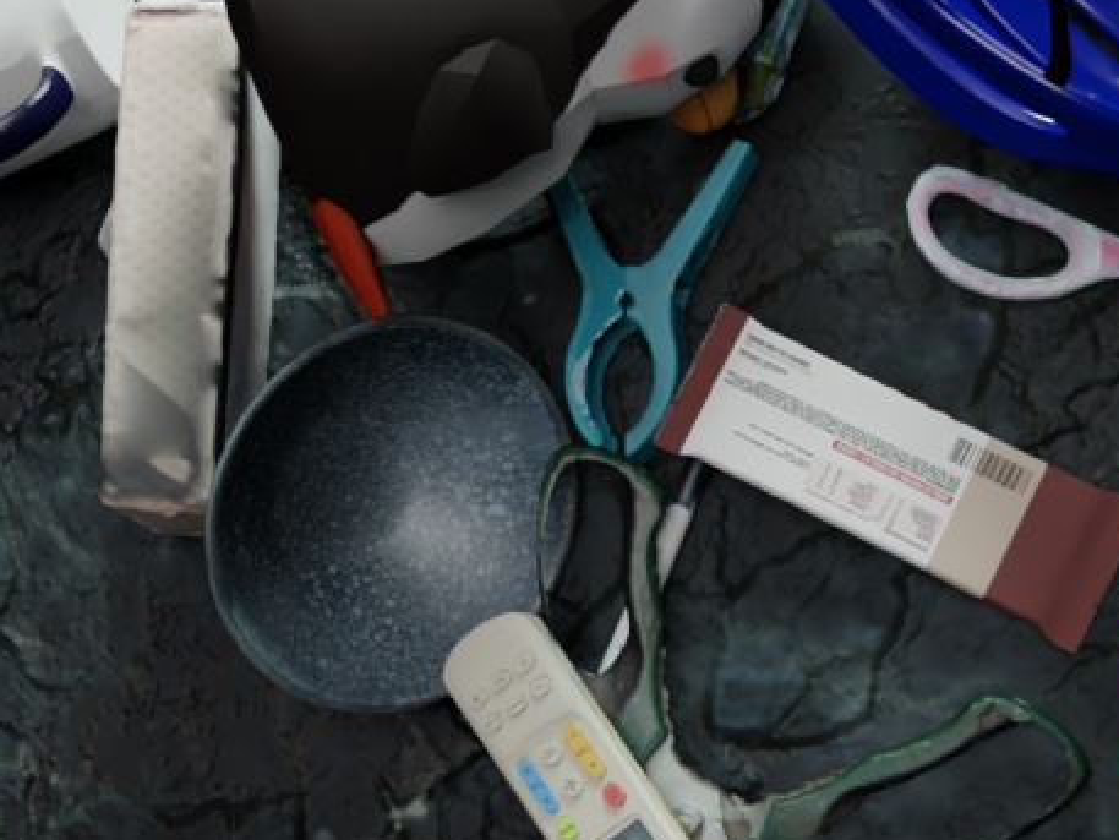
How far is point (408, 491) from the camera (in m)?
0.750
